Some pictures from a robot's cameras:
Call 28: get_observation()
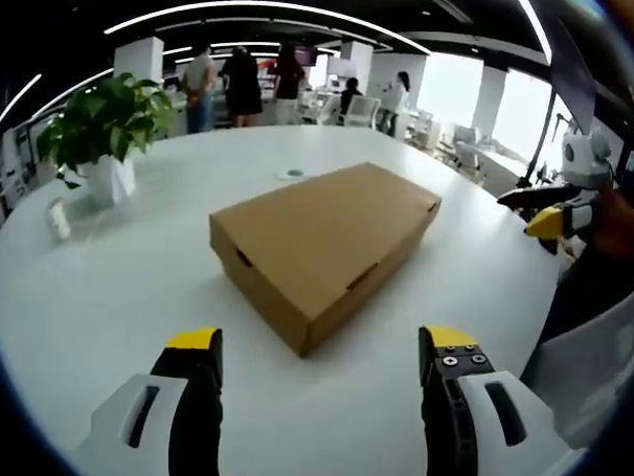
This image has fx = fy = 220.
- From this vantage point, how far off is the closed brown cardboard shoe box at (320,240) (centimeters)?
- 20.1 cm
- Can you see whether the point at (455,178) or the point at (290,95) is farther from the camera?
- the point at (290,95)
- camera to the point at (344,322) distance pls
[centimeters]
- 23.5 cm
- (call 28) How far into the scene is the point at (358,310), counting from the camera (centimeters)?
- 24.9 cm
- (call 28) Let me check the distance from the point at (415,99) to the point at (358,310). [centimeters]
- 617.2 cm
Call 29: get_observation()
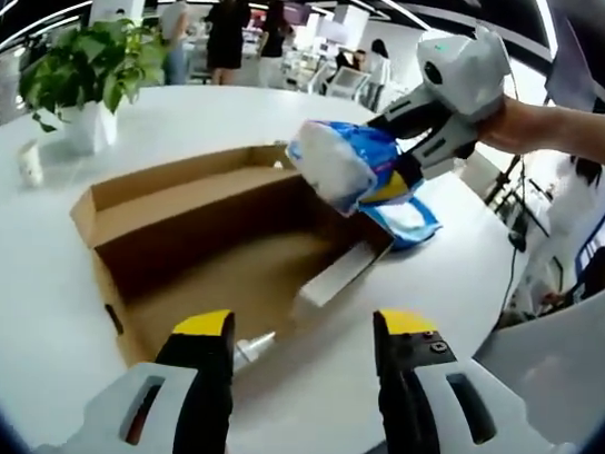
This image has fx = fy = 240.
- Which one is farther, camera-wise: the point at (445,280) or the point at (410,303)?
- the point at (445,280)
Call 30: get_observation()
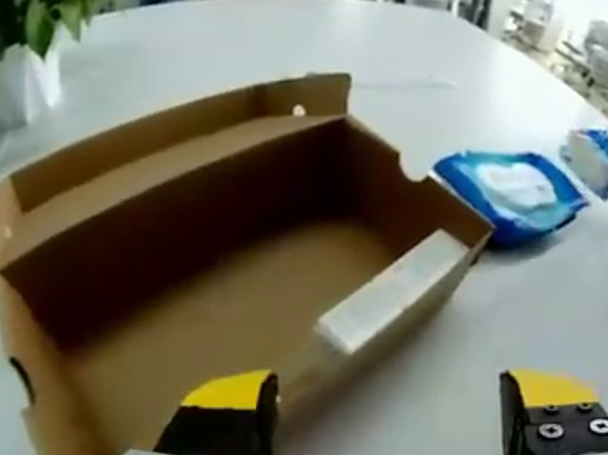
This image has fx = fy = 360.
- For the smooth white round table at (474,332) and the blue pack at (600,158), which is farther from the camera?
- the blue pack
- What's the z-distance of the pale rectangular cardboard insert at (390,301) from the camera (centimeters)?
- 20.2 cm
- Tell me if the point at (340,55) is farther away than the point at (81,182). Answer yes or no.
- yes
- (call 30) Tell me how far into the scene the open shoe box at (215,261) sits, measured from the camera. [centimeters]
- 29.0 cm
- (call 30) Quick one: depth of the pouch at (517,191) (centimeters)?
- 32.5 cm
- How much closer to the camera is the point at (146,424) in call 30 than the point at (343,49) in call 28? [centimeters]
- 437.4 cm
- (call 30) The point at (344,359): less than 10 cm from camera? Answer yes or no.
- no
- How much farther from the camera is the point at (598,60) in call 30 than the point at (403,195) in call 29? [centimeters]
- 215.4 cm
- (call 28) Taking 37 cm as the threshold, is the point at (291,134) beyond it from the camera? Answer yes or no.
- yes
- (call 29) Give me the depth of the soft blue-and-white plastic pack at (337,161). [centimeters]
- 18.6 cm
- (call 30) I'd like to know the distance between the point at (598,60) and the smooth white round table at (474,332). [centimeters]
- 374.5 cm
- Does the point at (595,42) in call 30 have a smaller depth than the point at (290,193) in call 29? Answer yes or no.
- no
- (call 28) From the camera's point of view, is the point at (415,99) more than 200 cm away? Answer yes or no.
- yes
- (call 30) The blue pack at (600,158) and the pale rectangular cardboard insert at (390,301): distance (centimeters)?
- 32.4 cm
